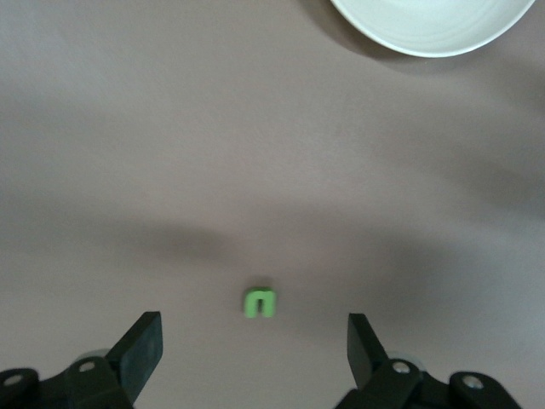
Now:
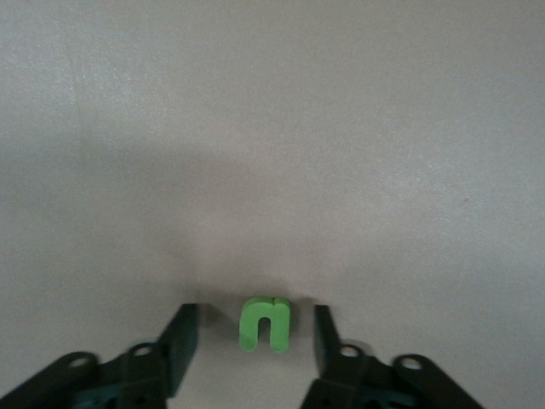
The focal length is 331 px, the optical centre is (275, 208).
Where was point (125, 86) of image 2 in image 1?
[176, 171]
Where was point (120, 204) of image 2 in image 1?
[173, 239]
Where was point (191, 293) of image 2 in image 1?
[216, 287]
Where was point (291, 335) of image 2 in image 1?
[274, 307]
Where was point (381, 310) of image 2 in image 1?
[324, 290]
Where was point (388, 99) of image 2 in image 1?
[328, 175]
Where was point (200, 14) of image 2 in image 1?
[220, 128]
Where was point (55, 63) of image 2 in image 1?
[132, 158]
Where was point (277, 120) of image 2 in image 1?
[265, 188]
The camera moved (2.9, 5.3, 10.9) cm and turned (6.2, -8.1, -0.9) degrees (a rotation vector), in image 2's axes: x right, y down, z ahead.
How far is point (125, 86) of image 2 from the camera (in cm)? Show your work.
Match in image 1: (176, 171)
Lens distortion: small
Corrected for the turn = (176, 171) rotated by (-6.2, 8.1, 0.9) degrees = (226, 206)
Disparity in y = 206 − 86 = 120 px
Pixels from centre = 206 − 208 = -2 px
Depth = (focal length × move down − pixels from centre × move ahead) ÷ disparity = (331 × 5.3 − (-2) × 10.9) ÷ 120 = (1754.3 − (-21.8)) ÷ 120 = 1776.1 ÷ 120 = 14.8 cm
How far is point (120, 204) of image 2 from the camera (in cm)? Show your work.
Match in image 1: (173, 239)
Lens distortion: small
Corrected for the turn = (173, 239) rotated by (-6.2, 8.1, 0.9) degrees = (221, 273)
Disparity in x = 221 − 120 = 101 px
Pixels from centre = 221 − 275 = -54 px
Depth = (focal length × move right − pixels from centre × move ahead) ÷ disparity = (331 × 2.9 − (-54) × 10.9) ÷ 101 = (959.9 − (-588.6)) ÷ 101 = 1548.5 ÷ 101 = 15.3 cm
